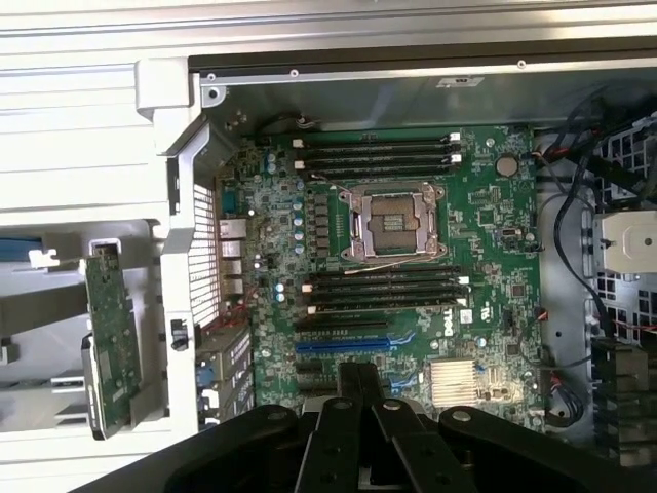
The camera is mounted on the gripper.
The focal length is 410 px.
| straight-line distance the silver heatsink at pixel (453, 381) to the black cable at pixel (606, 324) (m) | 0.154 |
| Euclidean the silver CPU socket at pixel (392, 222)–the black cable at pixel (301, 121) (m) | 0.126 |
